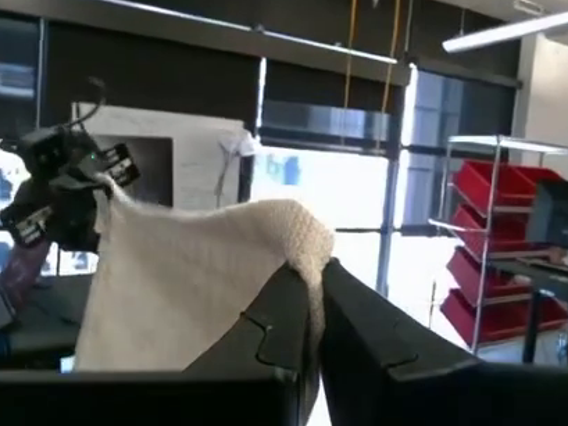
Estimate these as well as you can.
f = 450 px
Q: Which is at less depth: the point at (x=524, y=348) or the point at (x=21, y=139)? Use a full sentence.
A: Of the point at (x=524, y=348) and the point at (x=21, y=139), the camera is closer to the point at (x=21, y=139).
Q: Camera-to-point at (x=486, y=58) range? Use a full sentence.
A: In camera coordinates, the point at (x=486, y=58) has a depth of 4.64 meters.
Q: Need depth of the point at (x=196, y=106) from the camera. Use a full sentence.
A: The point at (x=196, y=106) appears at a camera distance of 3.34 meters.
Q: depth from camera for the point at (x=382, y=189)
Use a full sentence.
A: In this image, the depth of the point at (x=382, y=189) is roughly 4.27 meters.
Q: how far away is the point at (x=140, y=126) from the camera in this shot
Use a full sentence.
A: The camera is separated from the point at (x=140, y=126) by 3.04 meters.
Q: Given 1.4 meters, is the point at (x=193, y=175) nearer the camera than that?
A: No
